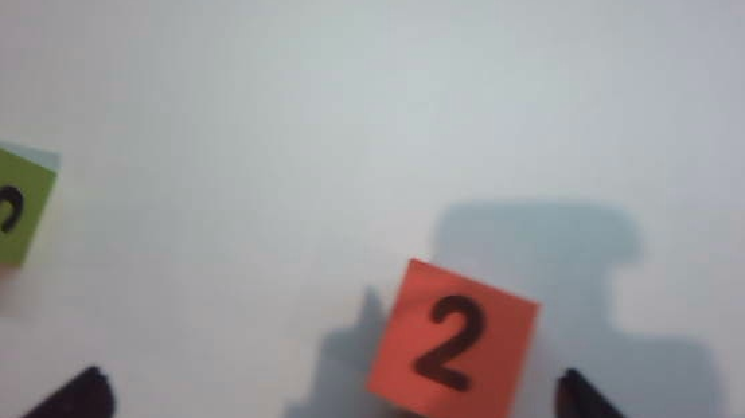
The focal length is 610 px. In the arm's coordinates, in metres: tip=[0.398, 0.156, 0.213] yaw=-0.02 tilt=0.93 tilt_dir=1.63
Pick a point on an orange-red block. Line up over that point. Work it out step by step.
Orange-red block: at (453, 347)
Spot straight below the gripper: (410, 393)
Gap right in the picture ~ 0.016 m
Gap up in the picture ~ 0.015 m
Picture right, in the arm's axes = (cos(yaw), sin(yaw)) = (cos(-0.02), sin(-0.02)) = (1.000, -0.020)
Picture up, in the arm's axes = (-sin(yaw), cos(yaw)) = (0.020, 1.000)
Move = gap right * picture right + gap up * picture up = 0.016 * (1.000, -0.020) + 0.015 * (0.020, 1.000) = (0.016, 0.015) m
Target = tip + move = (0.398, 0.156) + (0.016, 0.015) = (0.414, 0.171) m
Distance to move = sqrt(0.016**2 + 0.015**2) = 0.022 m
Lined up already (within 0.02 m)? 0.022 >= 0.02, so no
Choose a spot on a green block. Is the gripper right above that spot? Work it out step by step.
Green block: at (3, 200)
Spot straight below the gripper: (410, 393)
Gap right in the picture ~ -0.197 m
Gap up in the picture ~ 0.082 m
Picture right, in the arm's axes = (cos(yaw), sin(yaw)) = (cos(-0.02), sin(-0.02)) = (1.000, -0.020)
Picture up, in the arm's axes = (-sin(yaw), cos(yaw)) = (0.020, 1.000)
Move = gap right * picture right + gap up * picture up = -0.197 * (1.000, -0.020) + 0.082 * (0.020, 1.000) = (-0.195, 0.086) m
Target = tip + move = (0.398, 0.156) + (-0.195, 0.086) = (0.203, 0.242) m
Distance to move = sqrt((-0.195)**2 + 0.086**2) = 0.213 m
Lined up (within 0.02 m)? 0.213 >= 0.02, so no
